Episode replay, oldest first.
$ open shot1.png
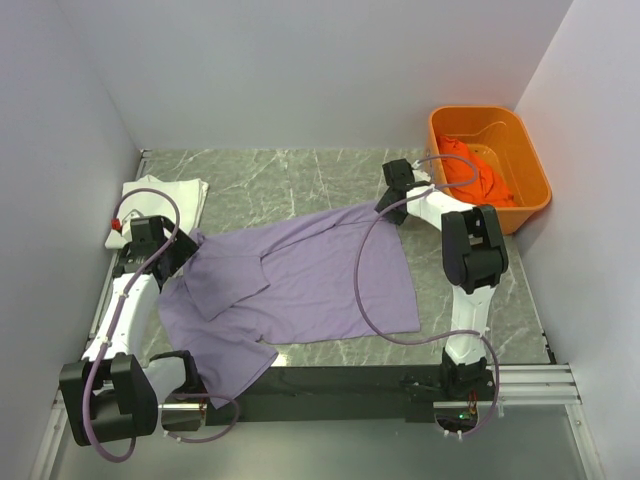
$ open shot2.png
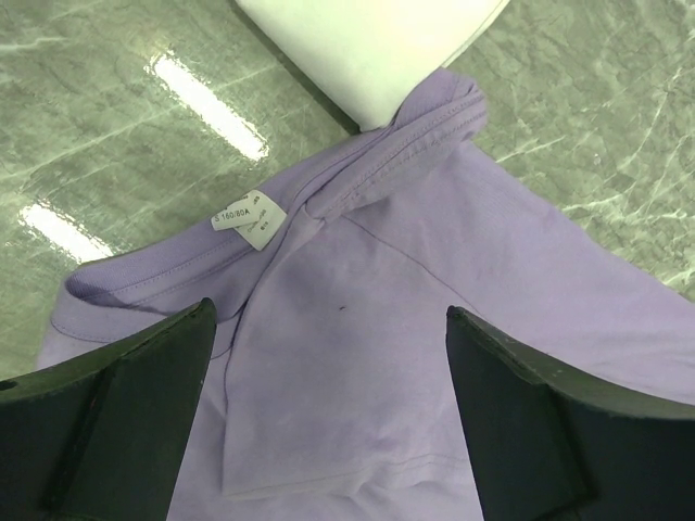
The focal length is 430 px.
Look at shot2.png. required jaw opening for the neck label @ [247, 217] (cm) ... 2.7
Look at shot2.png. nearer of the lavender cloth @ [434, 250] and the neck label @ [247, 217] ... neck label
